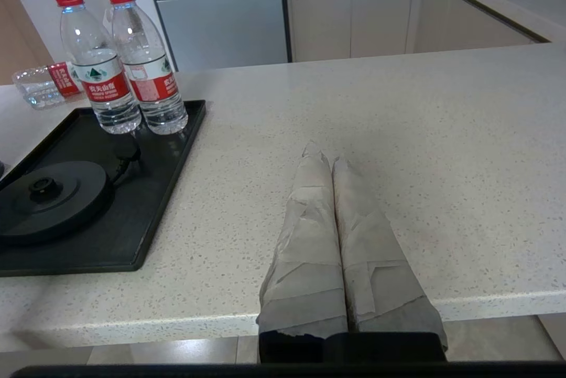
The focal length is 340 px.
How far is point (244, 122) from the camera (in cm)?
56.0
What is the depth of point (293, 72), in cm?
69.9
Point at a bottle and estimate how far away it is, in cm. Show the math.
Location: (138, 40)
Edge pixels: (126, 72), (167, 57)
Span in the image = sqrt((167 - 126)^2 + (72 - 57)^2) = 44 px
Real span: about 6.2 cm
Depth = focal length * real span / span in the image = 340 * 6.2 / 44 = 47.9 cm
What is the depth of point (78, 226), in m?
0.397
